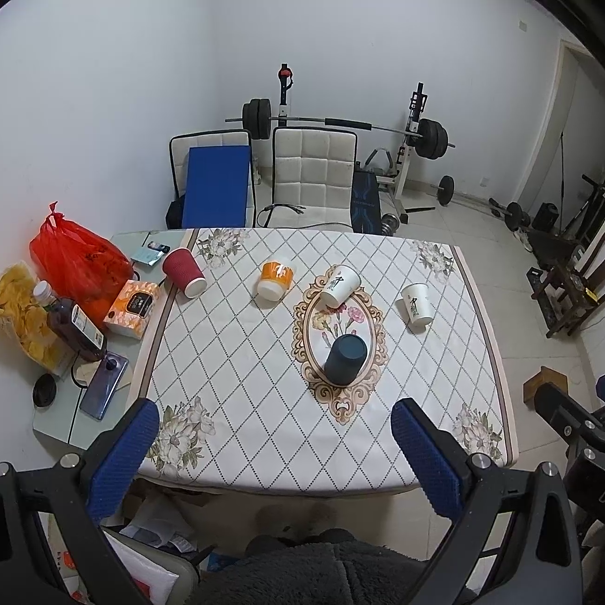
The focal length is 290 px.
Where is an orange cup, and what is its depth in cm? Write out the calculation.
Position in the image: (275, 278)
Opposite edges: (271, 300), (280, 258)
Size in the image = sqrt((280 - 271)^2 + (300 - 258)^2) = 43 px
True size: about 9.7 cm
Distance from the camera = focal length * true size / size in the image = 290 * 9.7 / 43 = 65.4 cm
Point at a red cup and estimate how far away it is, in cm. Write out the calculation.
Position in the image: (184, 278)
Opposite edges: (171, 281), (198, 265)
Size in the image = sqrt((198 - 171)^2 + (281 - 265)^2) = 31 px
True size: about 7.3 cm
Distance from the camera = focal length * true size / size in the image = 290 * 7.3 / 31 = 68.3 cm
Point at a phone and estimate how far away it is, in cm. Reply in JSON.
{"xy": [104, 386], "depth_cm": 53.3}
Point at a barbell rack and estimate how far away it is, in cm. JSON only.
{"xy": [413, 116], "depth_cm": 149.2}
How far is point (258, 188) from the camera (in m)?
2.16
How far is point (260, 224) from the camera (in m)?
1.31
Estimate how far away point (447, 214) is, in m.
2.08
